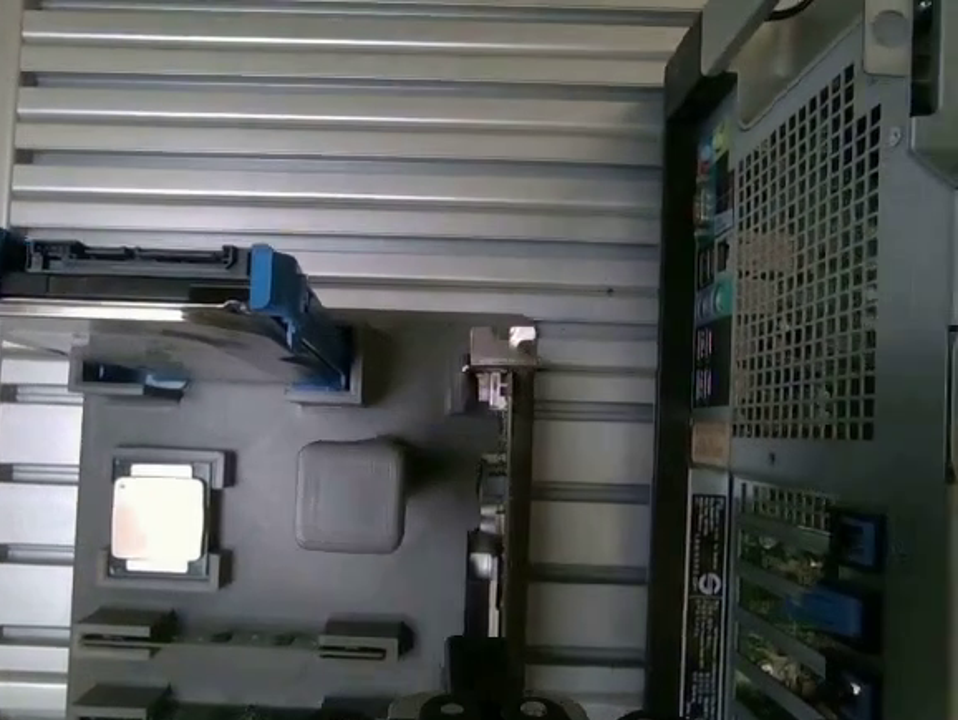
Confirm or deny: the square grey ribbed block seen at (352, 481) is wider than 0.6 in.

yes

